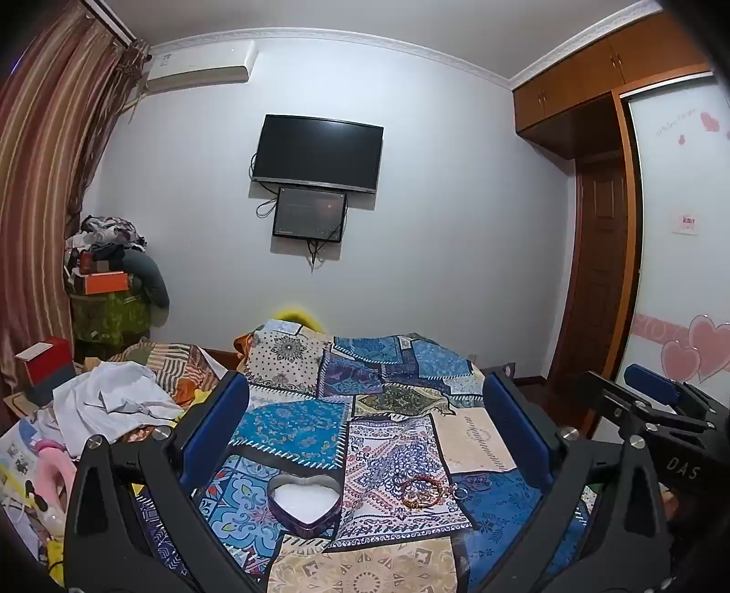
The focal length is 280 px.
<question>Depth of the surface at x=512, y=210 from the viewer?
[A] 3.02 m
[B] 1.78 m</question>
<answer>[B] 1.78 m</answer>
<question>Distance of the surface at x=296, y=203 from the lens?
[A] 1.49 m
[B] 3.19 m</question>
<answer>[A] 1.49 m</answer>
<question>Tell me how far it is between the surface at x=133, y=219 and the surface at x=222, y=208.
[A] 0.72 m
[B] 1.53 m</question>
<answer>[A] 0.72 m</answer>
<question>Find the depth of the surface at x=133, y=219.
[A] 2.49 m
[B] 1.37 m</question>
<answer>[B] 1.37 m</answer>
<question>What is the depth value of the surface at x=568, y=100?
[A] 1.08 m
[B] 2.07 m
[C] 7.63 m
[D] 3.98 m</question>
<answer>[A] 1.08 m</answer>
